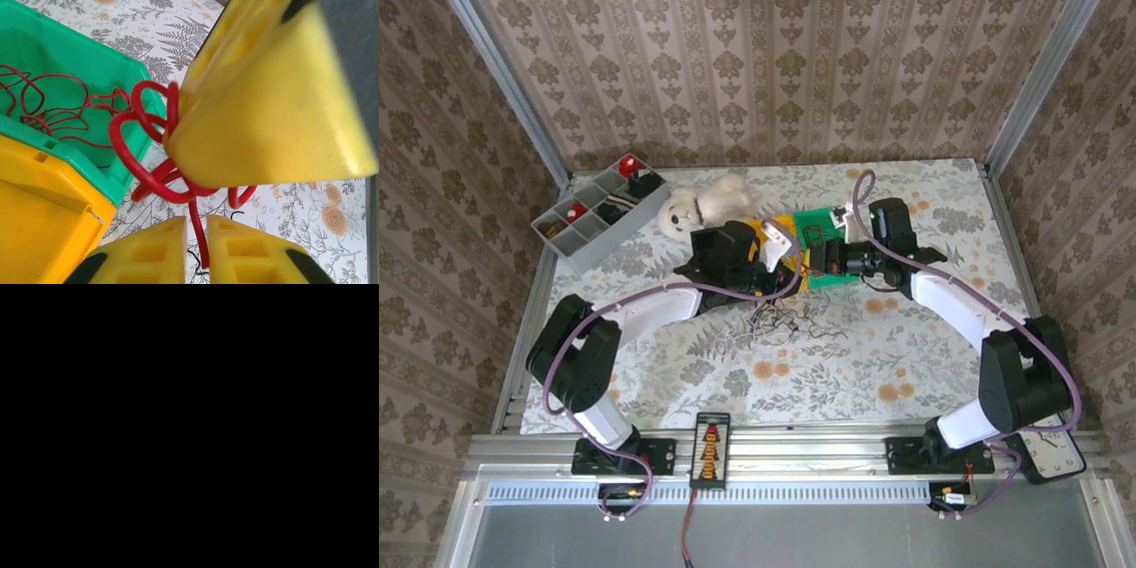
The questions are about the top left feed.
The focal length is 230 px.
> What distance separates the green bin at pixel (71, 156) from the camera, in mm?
155
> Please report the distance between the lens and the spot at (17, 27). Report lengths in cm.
21.6
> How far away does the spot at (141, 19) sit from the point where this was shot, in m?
0.389
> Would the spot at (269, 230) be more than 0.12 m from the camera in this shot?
yes
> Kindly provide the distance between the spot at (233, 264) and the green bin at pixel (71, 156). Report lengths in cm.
13.5
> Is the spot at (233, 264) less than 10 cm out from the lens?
yes
